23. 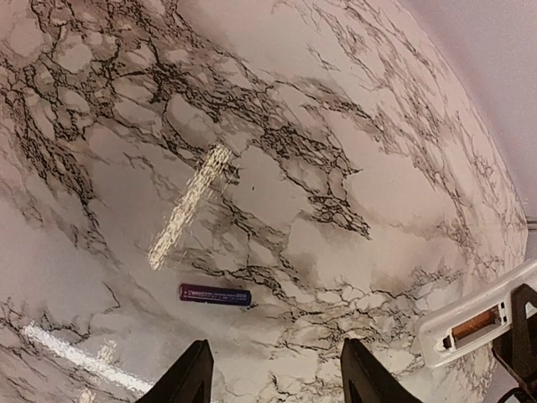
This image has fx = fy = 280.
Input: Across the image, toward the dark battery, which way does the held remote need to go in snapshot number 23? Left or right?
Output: left
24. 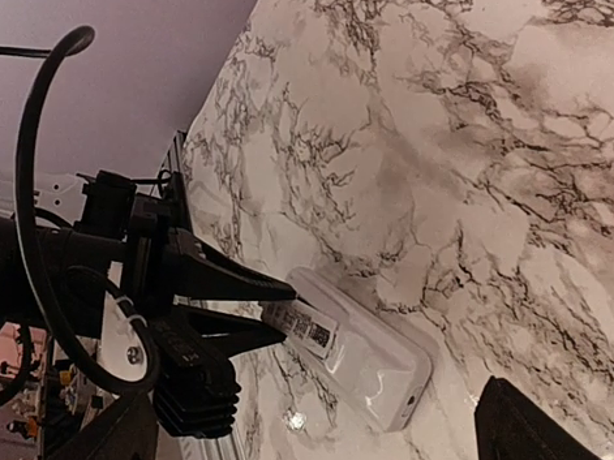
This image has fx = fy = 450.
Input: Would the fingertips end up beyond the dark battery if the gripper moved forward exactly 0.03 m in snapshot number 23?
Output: no
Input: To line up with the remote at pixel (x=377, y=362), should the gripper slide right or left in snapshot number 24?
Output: right
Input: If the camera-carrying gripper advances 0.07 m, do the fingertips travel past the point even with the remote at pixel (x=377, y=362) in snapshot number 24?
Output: no
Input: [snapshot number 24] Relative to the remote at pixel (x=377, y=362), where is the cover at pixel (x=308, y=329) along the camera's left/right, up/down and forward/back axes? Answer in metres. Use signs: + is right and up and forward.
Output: [-0.034, 0.004, 0.045]
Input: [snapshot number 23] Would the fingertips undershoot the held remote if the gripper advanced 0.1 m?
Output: no
